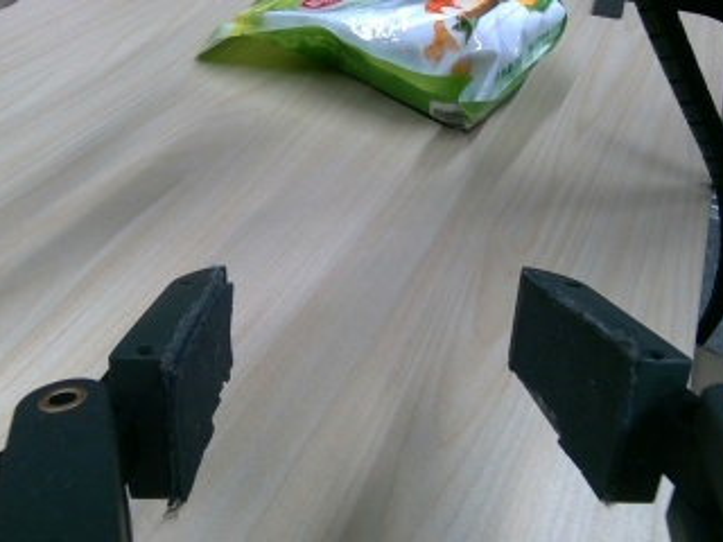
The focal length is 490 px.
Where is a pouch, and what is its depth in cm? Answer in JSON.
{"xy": [405, 44], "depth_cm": 25.4}
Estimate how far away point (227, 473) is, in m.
0.153
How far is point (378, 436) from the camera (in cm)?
16.0
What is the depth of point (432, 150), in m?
0.257
